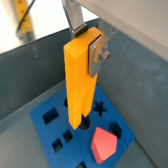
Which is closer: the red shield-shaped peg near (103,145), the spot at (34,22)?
It's the red shield-shaped peg near (103,145).

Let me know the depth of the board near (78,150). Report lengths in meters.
0.27 meters from the camera.

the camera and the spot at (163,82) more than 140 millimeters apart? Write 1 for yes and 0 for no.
1

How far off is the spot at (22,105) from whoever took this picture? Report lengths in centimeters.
The camera is 36 centimeters from the spot at (22,105).

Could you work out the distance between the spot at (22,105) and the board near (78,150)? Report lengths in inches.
About 9 inches.

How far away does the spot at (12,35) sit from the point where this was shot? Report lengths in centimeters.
Around 33 centimeters.

